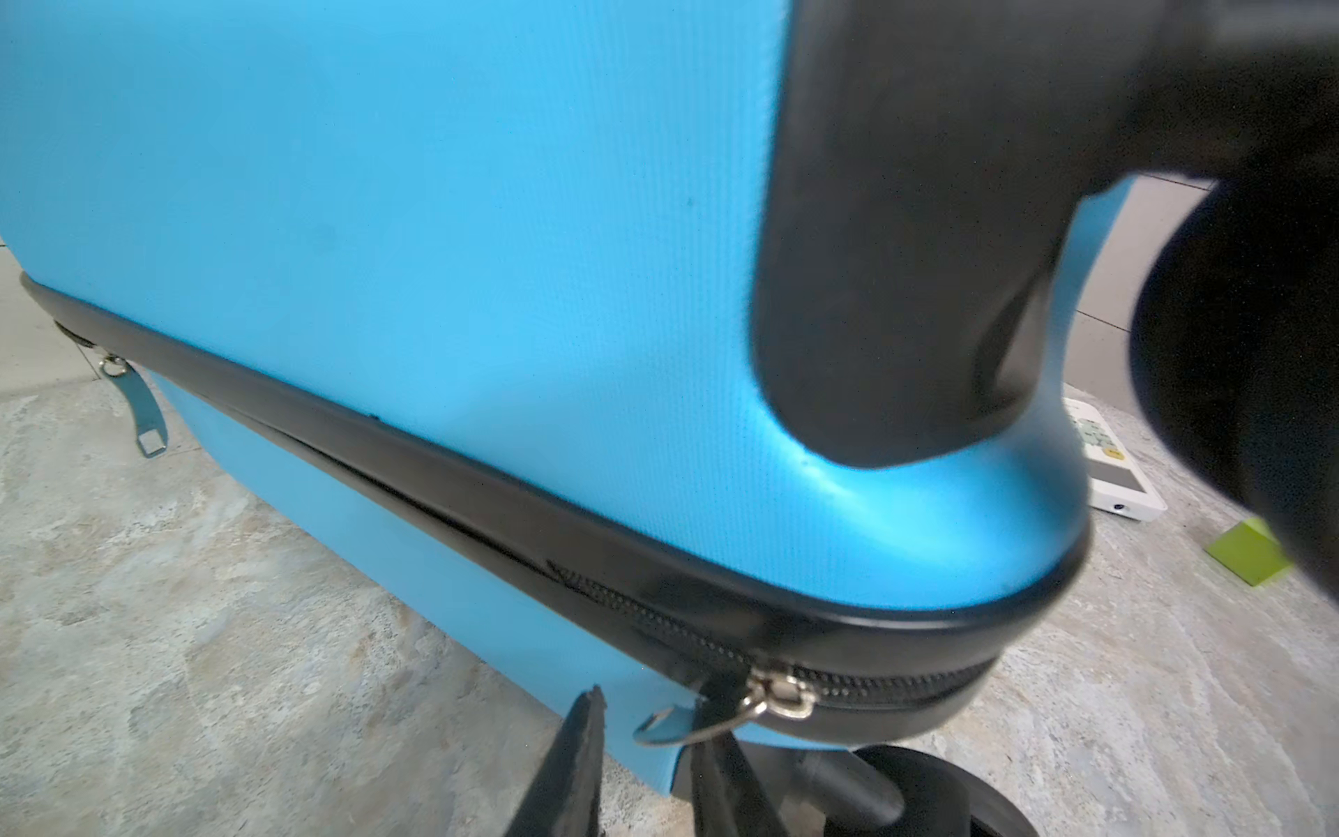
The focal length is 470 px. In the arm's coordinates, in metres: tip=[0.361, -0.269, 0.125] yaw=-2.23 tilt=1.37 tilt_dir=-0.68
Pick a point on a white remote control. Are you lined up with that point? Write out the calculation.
White remote control: at (1123, 492)
Where the gripper would land if it went straight down: (643, 717)
Gap right in the picture ~ 0.366 m
Gap up in the picture ~ 0.202 m
Picture right, in the arm's axes = (cos(yaw), sin(yaw)) = (cos(-2.23), sin(-2.23)) = (-0.612, -0.790)
Picture up, in the arm's axes = (-sin(yaw), cos(yaw)) = (0.790, -0.612)
Move = gap right * picture right + gap up * picture up = 0.366 * (-0.612, -0.790) + 0.202 * (0.790, -0.612) = (-0.064, -0.413) m
New position = tip + move = (0.361, -0.269) + (-0.064, -0.413) = (0.297, -0.682) m
Distance to move = sqrt((-0.064)**2 + (-0.413)**2) = 0.418 m
Lined up (within 0.02 m)? 0.418 >= 0.02, so no
